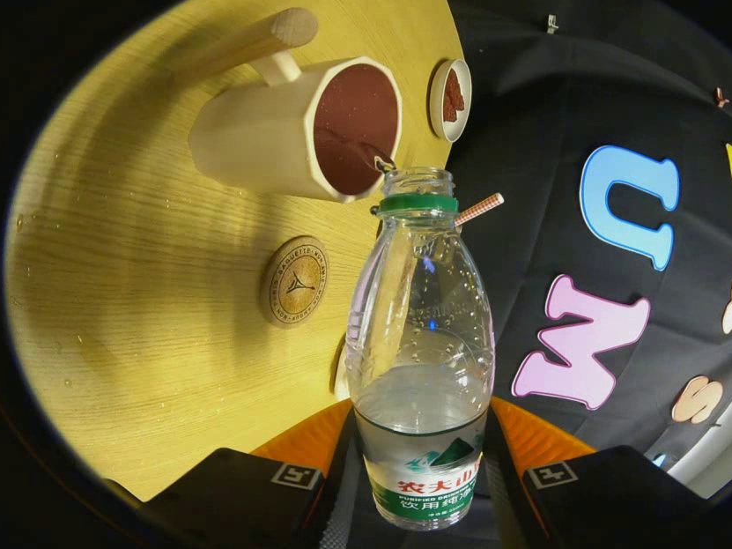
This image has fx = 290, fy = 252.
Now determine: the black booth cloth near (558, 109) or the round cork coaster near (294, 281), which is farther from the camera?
the black booth cloth
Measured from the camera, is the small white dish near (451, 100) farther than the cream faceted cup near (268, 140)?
yes
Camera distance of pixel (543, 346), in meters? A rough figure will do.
0.54 m
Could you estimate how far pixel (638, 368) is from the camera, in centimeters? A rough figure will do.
43 cm
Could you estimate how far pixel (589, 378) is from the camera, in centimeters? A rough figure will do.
49 cm
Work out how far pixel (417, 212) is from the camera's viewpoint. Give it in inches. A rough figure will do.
4 in
